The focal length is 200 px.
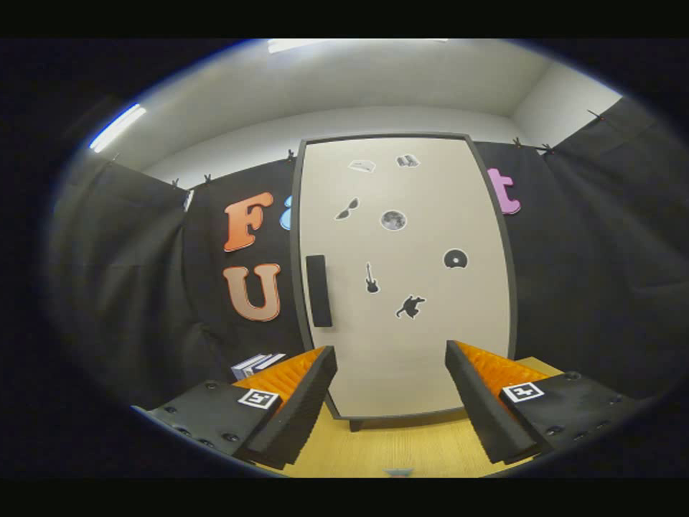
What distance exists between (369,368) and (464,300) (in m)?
0.18

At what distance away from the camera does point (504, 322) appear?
23.3cm

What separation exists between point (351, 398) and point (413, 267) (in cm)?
25.4

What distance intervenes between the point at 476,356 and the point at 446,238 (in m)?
0.21

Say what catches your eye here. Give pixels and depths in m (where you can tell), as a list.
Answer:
- tall cabinet (404, 279): 0.280 m
- wooden table (396, 449)

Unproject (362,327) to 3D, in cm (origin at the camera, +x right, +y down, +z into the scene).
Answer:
(2.4, 10.2, 28.8)

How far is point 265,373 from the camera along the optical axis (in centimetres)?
9.7

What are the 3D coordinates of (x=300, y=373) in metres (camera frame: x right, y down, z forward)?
(-0.028, 0.065, 0.101)

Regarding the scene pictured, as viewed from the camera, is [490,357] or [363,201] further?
[363,201]

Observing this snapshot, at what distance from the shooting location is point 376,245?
0.959 ft

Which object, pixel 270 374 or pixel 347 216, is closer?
pixel 270 374

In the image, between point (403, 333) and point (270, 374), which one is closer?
point (270, 374)

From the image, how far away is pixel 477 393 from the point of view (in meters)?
0.06

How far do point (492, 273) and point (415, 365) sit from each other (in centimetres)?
19.0

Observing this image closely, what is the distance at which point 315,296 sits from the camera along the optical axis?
29.0 centimetres

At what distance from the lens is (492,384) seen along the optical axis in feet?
0.21

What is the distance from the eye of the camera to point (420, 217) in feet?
0.93

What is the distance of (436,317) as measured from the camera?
0.26 meters
